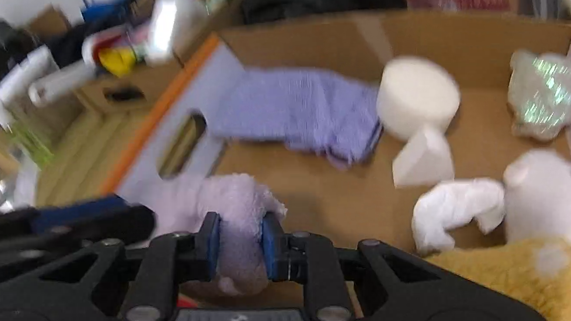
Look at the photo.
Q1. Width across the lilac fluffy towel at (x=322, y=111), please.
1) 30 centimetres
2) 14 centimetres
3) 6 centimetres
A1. 3

